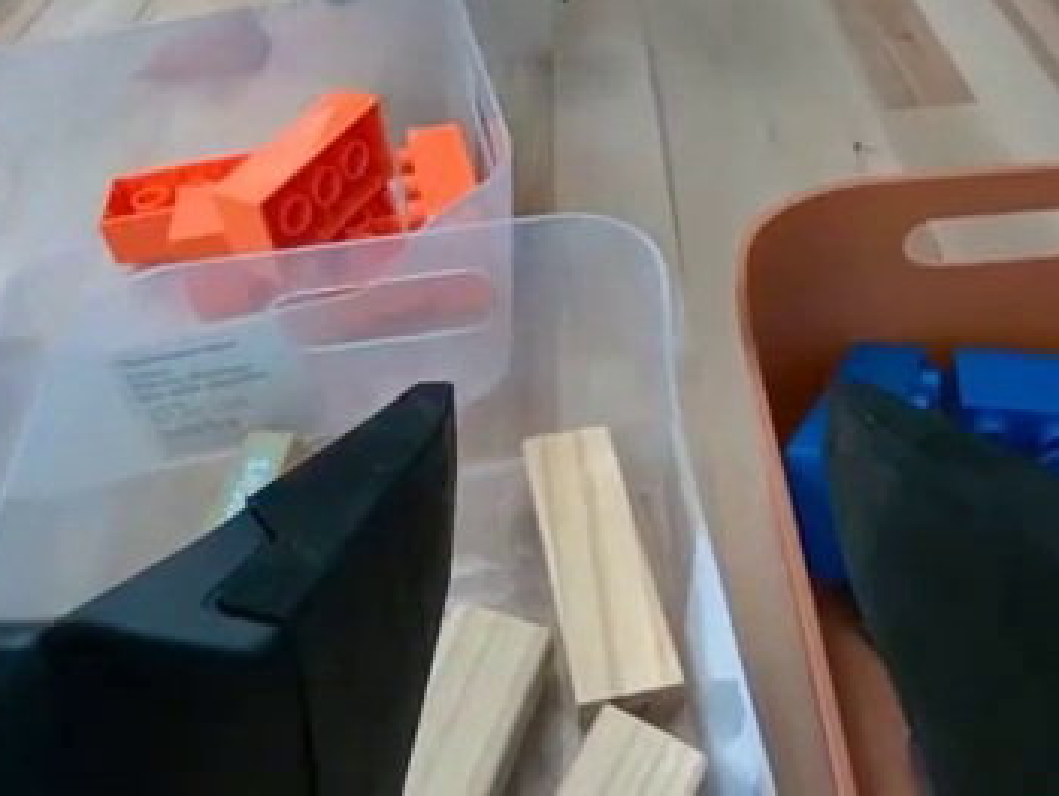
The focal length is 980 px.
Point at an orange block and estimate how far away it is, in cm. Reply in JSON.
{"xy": [307, 180], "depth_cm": 30.5}
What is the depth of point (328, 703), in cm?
6.5
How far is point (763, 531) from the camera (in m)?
0.26
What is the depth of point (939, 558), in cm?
8.1
